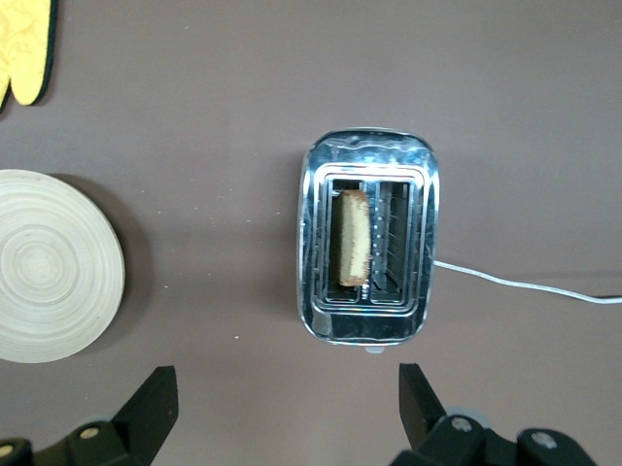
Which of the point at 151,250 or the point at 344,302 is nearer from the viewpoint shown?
the point at 344,302

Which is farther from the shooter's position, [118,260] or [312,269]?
[118,260]

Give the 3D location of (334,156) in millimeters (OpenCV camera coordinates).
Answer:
(23, -84, 409)

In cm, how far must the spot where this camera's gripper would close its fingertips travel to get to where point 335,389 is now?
51.5

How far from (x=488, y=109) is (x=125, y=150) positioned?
56.9cm

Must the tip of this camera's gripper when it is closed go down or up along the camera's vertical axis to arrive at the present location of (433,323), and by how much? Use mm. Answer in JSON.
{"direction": "down", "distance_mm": 88}

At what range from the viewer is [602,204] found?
0.594 metres

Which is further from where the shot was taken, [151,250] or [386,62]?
[151,250]

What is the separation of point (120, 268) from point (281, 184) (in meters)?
0.283

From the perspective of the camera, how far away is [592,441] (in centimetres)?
64.4

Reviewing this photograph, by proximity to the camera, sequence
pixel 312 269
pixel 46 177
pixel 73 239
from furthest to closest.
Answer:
pixel 73 239, pixel 46 177, pixel 312 269

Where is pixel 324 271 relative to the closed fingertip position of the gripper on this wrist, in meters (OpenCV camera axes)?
(0.023, -0.018, 0.265)

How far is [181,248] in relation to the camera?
1.987 ft

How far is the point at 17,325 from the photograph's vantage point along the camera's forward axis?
611 millimetres

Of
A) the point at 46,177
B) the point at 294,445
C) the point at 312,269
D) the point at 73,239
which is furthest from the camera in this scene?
the point at 294,445

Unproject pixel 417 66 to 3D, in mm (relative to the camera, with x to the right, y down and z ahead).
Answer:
(159, -256, 570)

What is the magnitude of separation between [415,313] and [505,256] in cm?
26.4

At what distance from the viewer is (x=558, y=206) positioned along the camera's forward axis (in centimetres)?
59.5

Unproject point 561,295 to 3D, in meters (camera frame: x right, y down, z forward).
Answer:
(0.407, 0.101, 0.612)

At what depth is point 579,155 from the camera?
58.5cm

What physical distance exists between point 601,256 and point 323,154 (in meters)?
0.512

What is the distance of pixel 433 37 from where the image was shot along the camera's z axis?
565 millimetres

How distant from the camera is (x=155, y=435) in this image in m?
0.131

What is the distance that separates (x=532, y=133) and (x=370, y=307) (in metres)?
0.395

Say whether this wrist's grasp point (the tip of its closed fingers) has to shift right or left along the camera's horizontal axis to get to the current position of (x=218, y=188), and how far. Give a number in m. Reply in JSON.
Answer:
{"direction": "left", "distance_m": 0.139}

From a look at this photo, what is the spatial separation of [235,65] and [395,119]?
0.846 ft

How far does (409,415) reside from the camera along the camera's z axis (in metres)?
0.136
